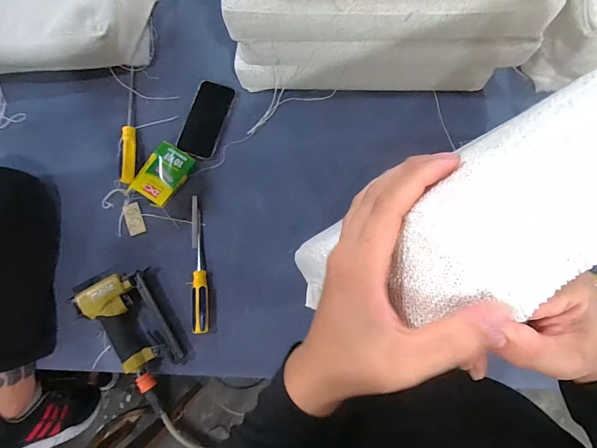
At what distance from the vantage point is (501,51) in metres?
0.591

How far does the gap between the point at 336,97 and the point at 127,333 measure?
2.013 feet

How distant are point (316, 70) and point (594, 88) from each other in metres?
0.527

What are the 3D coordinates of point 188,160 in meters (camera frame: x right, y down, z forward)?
(-0.216, -0.124, 0.690)

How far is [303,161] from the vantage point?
740 mm

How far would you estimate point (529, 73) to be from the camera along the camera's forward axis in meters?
0.735

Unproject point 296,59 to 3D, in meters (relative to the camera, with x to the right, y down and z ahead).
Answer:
(-0.004, -0.295, 0.633)

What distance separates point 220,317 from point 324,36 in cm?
52.6

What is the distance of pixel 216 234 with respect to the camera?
68.8cm

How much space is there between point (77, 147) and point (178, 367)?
0.482 m

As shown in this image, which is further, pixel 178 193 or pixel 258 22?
pixel 178 193

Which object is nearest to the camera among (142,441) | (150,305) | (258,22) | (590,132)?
(590,132)

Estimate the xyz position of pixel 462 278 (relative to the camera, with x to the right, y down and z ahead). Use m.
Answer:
(0.090, 0.030, 0.194)

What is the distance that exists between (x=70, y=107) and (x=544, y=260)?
2.704ft

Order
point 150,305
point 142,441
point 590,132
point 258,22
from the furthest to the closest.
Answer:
point 142,441
point 150,305
point 258,22
point 590,132

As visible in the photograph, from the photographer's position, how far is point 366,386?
213 millimetres

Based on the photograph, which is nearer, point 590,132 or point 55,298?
point 590,132

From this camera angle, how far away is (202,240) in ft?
2.247

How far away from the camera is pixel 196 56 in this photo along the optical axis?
773 millimetres

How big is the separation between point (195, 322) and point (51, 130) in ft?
1.550

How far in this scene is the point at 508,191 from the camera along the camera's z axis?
190 mm

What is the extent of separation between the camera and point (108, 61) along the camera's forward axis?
26.86 inches

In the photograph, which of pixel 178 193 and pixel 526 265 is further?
pixel 178 193
